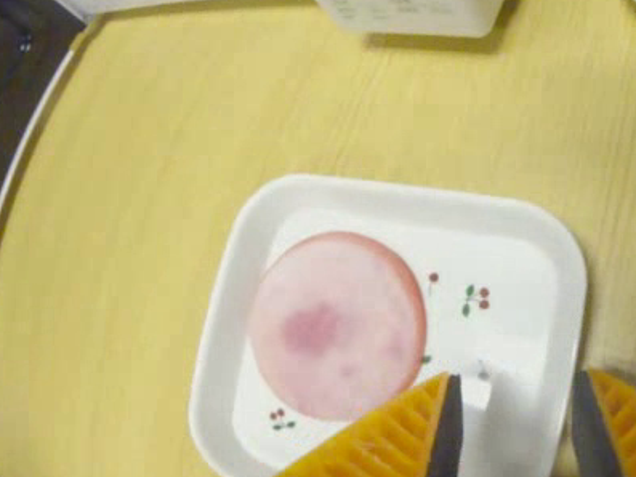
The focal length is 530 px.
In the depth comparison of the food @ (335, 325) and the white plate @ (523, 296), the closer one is the white plate.
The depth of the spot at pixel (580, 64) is 0.17 m.
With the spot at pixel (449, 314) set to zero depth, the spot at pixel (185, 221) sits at 0.10 m.
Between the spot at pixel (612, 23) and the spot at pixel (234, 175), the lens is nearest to the spot at pixel (612, 23).
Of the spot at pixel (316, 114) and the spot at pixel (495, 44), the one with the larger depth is the spot at pixel (316, 114).
